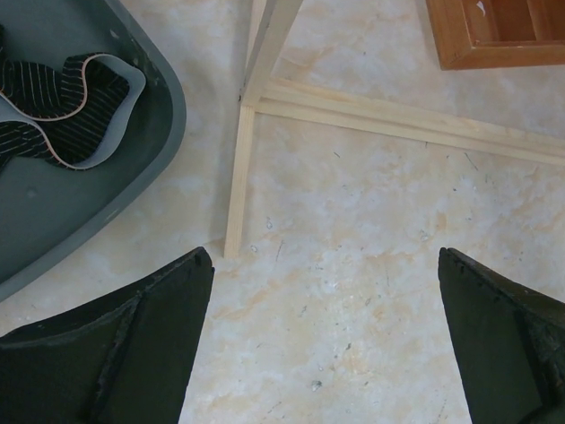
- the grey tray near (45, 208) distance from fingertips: 9.7 in
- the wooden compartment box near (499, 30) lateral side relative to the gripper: Right
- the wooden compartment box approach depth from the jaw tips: 14.0 in
